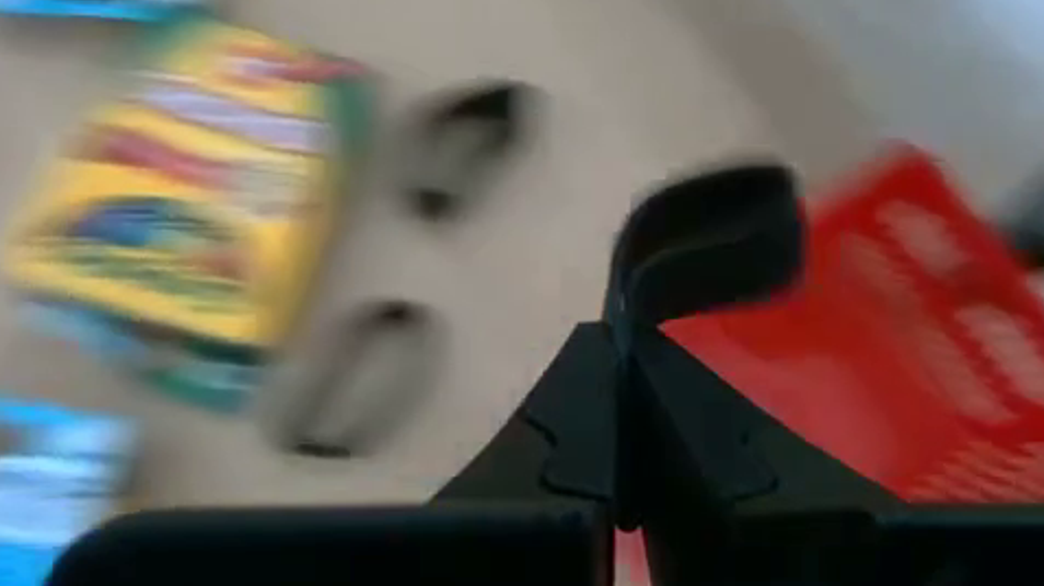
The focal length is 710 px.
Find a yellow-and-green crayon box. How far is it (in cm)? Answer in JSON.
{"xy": [174, 228], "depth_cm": 20.2}
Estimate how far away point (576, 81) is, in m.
0.28
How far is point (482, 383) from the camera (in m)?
0.24
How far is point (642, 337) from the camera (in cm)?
9.8
